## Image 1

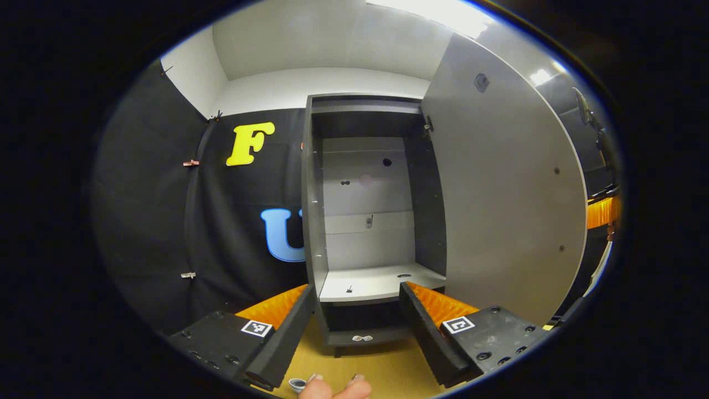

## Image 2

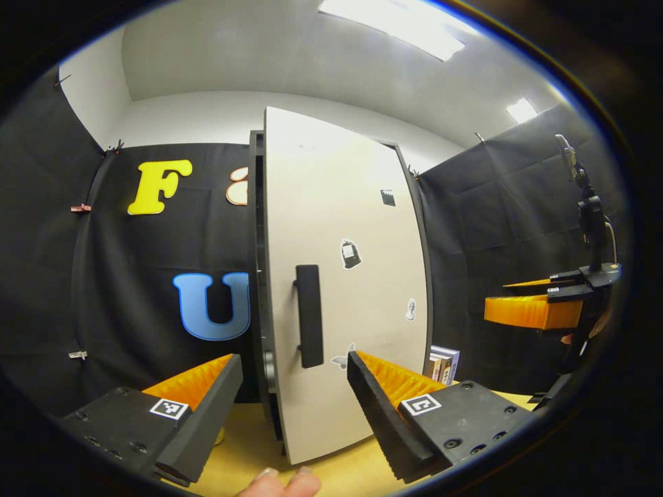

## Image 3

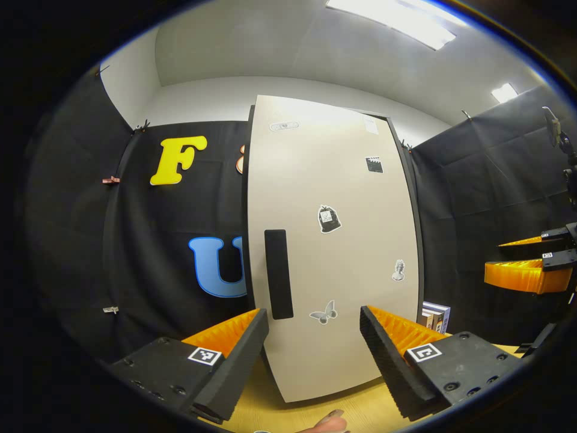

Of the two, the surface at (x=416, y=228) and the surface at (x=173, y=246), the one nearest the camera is the surface at (x=416, y=228).
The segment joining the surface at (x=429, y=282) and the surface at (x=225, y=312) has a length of 1146 mm.
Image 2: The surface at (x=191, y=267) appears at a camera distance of 723 mm.
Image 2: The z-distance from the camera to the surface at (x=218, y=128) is 998 mm.
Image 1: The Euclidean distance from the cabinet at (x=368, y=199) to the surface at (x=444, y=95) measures 507 mm.
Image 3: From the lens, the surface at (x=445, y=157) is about 845 mm away.
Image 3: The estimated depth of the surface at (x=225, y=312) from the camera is 728 mm.
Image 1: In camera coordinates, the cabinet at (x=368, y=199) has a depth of 700 mm.
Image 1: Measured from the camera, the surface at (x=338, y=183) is 704 mm away.
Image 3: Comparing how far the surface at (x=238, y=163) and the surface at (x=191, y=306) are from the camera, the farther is the surface at (x=238, y=163).
